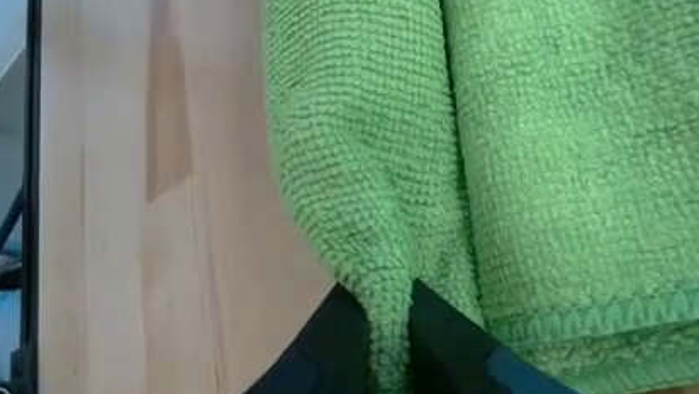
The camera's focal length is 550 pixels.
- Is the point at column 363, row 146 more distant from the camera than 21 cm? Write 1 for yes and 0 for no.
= 0
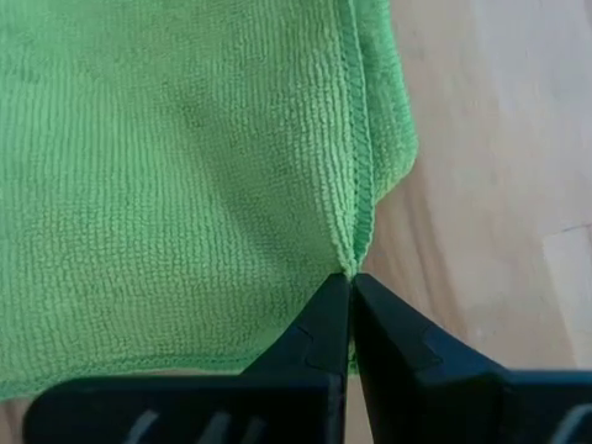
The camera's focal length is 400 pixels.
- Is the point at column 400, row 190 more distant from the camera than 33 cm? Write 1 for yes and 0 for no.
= 0
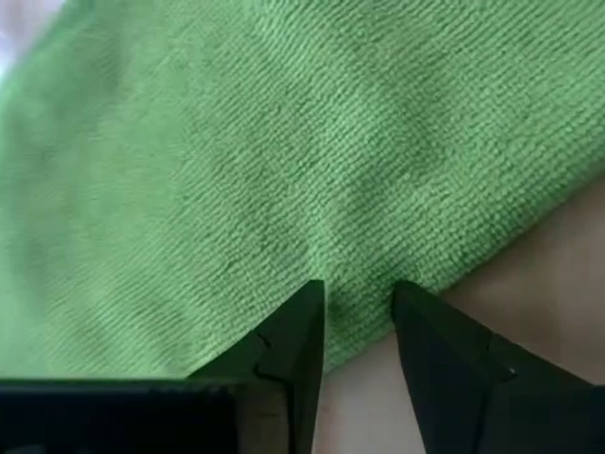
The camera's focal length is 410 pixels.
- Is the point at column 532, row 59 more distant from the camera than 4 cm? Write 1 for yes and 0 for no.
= 1
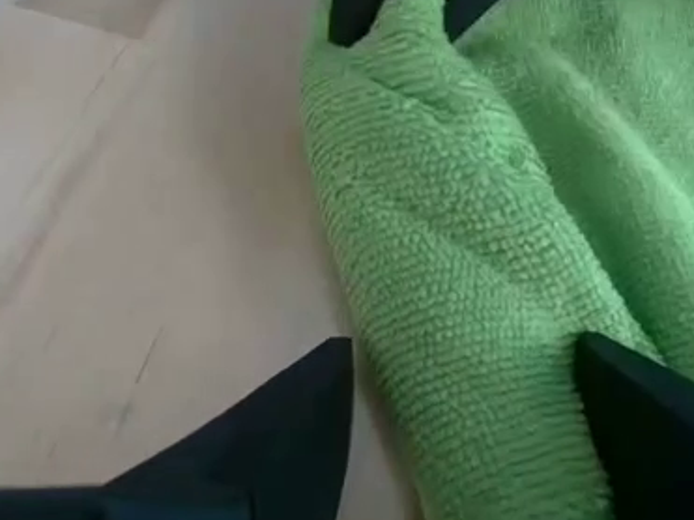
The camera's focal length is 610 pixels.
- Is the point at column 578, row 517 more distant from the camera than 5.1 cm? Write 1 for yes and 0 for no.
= 1
